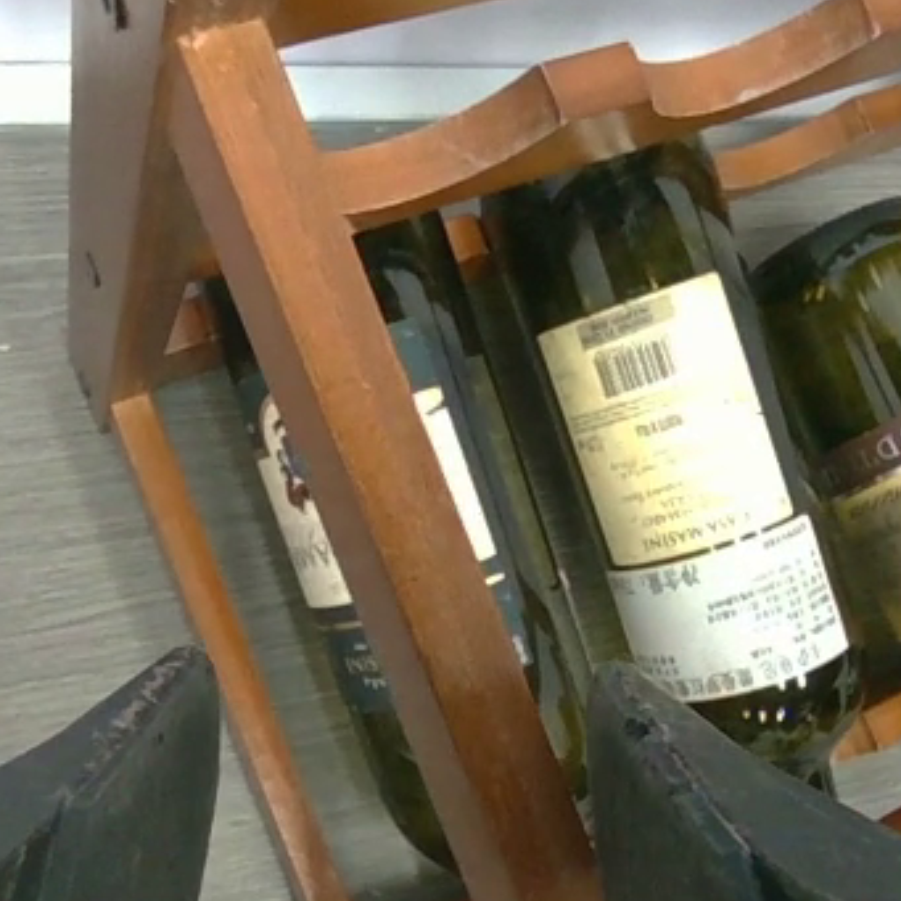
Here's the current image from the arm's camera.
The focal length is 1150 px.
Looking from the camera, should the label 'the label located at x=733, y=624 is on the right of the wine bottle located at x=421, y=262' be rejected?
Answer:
no
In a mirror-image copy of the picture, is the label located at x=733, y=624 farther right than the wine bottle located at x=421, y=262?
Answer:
no
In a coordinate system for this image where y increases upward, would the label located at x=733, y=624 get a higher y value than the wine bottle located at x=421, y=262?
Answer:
no
